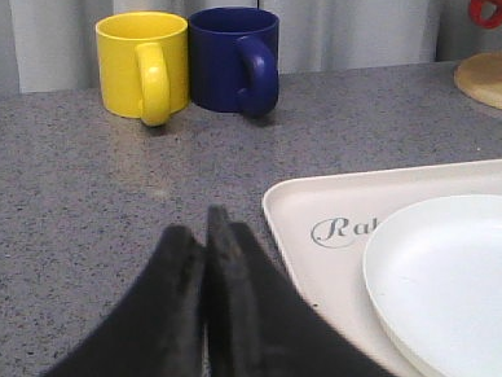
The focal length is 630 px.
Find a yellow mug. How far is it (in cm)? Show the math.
Position in the image: (142, 45)
Edges: (99, 69), (186, 67)
Apparent size = sqrt((186 - 99)^2 + (69 - 67)^2) = 87 px
Real size ≈ 8.2 cm
Distance from the camera = focal length * real size / apparent size = 630 * 8.2 / 87 = 59.4 cm
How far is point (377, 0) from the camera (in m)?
0.68
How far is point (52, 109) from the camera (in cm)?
63.1
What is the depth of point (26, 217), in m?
0.46
